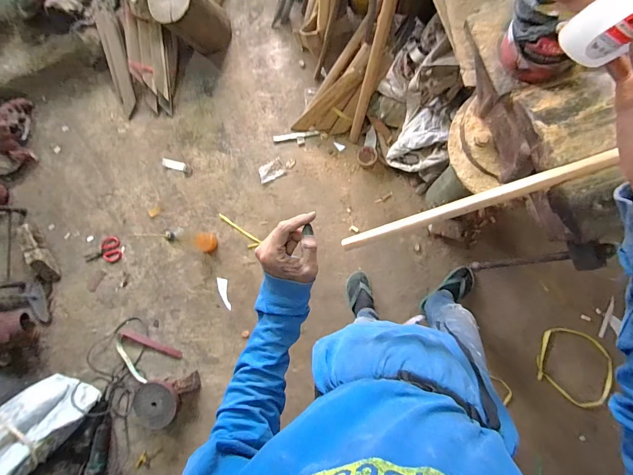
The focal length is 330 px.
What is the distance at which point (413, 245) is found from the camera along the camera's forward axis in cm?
143.0

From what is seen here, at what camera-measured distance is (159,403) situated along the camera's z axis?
1.478 m

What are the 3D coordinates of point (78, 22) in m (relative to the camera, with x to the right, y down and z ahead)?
(-1.139, -1.026, 1.560)

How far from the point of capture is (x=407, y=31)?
113.3 centimetres

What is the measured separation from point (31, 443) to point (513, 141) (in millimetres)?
2122

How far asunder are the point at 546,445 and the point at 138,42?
255.7 cm

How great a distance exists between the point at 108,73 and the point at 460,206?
1914mm

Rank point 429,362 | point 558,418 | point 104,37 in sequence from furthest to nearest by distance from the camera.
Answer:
point 104,37 > point 558,418 > point 429,362

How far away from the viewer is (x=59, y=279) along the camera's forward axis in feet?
5.578

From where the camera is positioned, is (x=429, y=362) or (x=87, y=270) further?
(x=87, y=270)

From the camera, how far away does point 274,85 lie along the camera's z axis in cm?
155.9

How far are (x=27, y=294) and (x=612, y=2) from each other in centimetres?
225.7

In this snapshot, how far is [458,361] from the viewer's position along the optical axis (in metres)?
0.557

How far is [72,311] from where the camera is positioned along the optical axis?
5.527 feet

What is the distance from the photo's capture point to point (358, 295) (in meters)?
1.412

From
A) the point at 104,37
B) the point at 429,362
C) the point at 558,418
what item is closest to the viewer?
the point at 429,362

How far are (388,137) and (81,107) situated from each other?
1597mm

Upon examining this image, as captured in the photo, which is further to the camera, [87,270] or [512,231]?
[87,270]

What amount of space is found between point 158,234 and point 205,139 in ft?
1.701

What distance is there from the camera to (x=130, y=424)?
160.8 cm

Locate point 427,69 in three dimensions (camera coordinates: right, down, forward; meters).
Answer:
(0.352, -0.534, 1.037)

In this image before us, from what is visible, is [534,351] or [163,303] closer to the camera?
[534,351]

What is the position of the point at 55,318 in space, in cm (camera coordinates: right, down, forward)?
(-133.4, 41.3, 167.0)
